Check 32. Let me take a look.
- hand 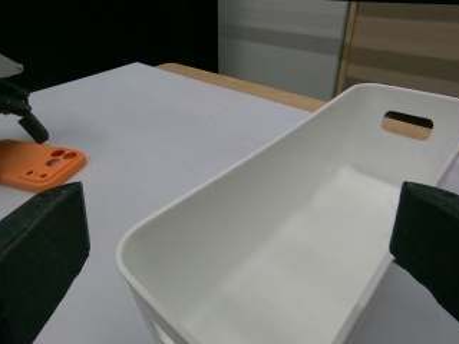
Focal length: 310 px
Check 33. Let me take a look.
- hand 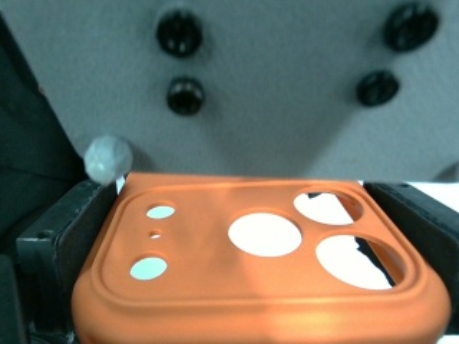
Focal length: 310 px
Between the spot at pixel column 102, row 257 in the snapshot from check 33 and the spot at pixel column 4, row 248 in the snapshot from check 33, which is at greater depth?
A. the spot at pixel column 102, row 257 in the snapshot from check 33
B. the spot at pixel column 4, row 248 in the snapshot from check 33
B.
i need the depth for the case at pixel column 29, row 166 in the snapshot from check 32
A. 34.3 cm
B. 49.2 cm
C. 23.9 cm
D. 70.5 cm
A.
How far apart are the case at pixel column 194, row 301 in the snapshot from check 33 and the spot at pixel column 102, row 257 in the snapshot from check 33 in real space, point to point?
2.3 cm
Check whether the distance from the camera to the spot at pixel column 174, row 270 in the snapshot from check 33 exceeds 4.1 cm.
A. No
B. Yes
B.
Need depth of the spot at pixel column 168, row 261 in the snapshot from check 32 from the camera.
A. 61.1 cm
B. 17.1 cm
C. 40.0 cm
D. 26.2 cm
B.
